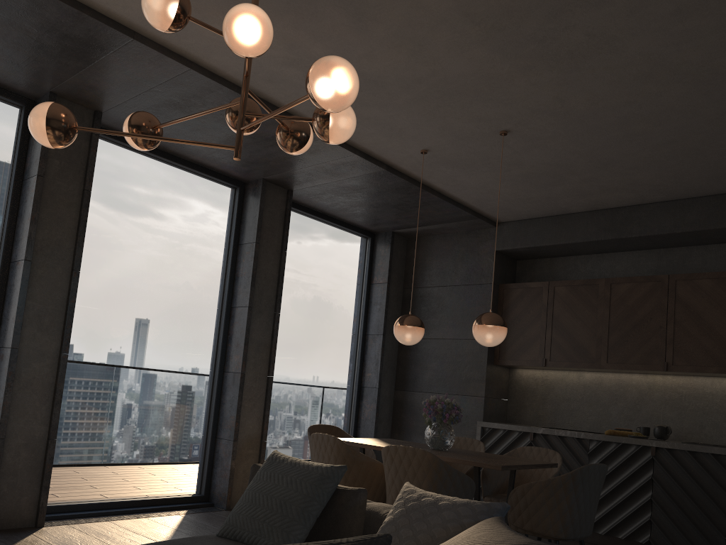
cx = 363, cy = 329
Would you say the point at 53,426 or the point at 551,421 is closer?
the point at 53,426

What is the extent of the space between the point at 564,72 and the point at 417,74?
85 centimetres

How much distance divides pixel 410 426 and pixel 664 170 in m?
3.65

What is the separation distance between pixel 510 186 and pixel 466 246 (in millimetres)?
1376

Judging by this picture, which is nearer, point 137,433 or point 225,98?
point 225,98

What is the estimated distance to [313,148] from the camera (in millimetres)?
4972

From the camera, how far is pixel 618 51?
11.0 ft

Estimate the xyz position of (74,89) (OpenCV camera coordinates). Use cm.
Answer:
(-199, -165, 431)

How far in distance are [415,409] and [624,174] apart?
10.8ft

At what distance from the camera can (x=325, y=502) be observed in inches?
110

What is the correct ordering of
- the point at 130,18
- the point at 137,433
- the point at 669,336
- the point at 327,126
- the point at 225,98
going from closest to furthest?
the point at 327,126 < the point at 130,18 < the point at 225,98 < the point at 137,433 < the point at 669,336

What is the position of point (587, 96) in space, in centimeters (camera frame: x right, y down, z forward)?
(138, -144, 386)

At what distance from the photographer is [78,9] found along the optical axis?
336cm

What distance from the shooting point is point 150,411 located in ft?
17.3

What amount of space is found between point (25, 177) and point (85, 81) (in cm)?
83

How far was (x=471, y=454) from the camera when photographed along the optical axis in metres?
4.31

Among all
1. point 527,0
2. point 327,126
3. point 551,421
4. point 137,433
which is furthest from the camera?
point 551,421

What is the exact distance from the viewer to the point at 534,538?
18.0 ft

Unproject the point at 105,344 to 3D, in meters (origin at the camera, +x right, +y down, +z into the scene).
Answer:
(-2.04, 0.12, 4.97)

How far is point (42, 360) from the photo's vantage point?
4355mm

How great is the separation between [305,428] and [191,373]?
1522 mm

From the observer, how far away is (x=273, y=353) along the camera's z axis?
19.3ft

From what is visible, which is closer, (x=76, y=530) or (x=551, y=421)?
(x=76, y=530)
